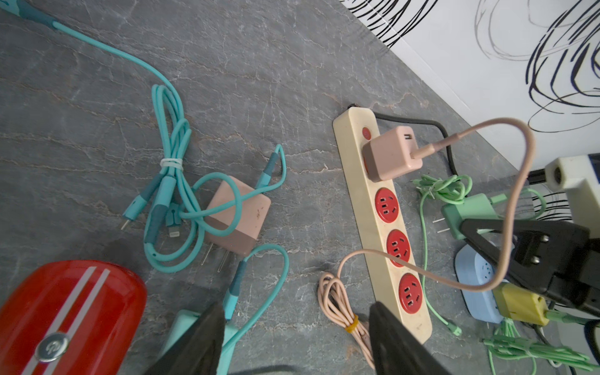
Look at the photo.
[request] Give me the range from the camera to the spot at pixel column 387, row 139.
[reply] 20 centimeters
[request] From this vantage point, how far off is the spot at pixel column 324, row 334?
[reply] 20 centimeters
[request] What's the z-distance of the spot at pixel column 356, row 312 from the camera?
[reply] 22 centimeters
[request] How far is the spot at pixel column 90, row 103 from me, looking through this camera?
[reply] 15 centimeters
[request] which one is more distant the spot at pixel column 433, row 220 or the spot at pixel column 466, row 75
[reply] the spot at pixel column 466, row 75
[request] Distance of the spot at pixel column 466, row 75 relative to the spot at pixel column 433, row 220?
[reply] 32 centimeters
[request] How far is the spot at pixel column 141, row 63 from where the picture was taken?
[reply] 16 centimeters
